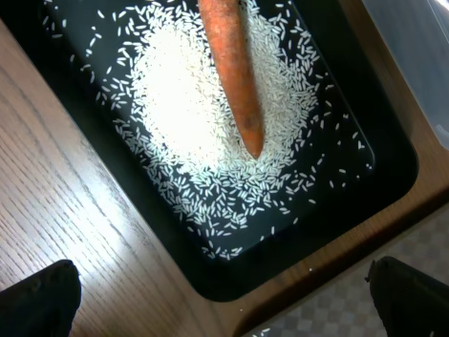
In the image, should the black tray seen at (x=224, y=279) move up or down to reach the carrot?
up
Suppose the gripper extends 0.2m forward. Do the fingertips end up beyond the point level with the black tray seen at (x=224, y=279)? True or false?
true
